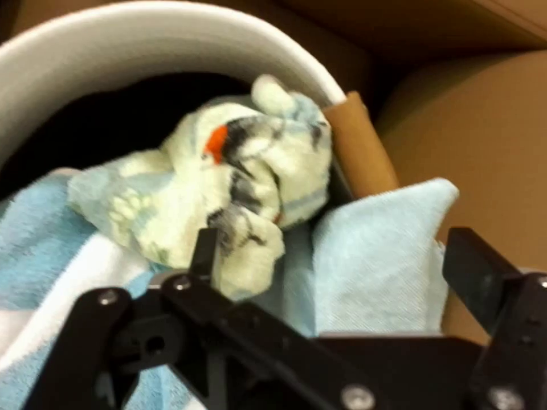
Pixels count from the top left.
Distance of the brown handle near (360, 148) from camera < 150 millimetres? Answer yes or no.
no
Which of the surface at (384, 132) and the pale-blue cloth near (378, 262) is the camera farther from?
the surface at (384, 132)
Calculate the distance from the brown handle near (360, 148) to the pale-blue cloth near (378, 262).
about 72 millimetres
How far is it from the surface at (384, 132) over to the surface at (409, 273)?
about 275 millimetres
Distance from the surface at (281, 288) to the surface at (126, 71)?
about 228 millimetres
